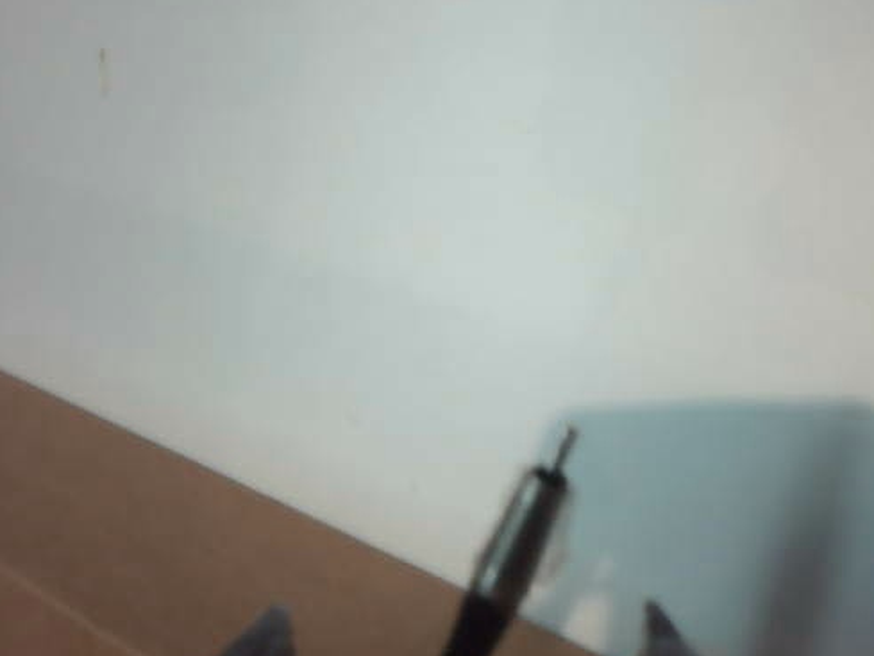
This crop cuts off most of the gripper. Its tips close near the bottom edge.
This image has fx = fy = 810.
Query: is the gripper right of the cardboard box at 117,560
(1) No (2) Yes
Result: 2
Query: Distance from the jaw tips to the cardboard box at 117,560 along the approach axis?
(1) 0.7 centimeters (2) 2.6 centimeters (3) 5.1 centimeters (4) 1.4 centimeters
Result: 3
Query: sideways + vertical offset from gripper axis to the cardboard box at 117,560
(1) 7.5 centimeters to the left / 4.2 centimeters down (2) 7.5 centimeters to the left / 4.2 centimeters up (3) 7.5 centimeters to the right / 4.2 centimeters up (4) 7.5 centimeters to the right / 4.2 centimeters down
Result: 1
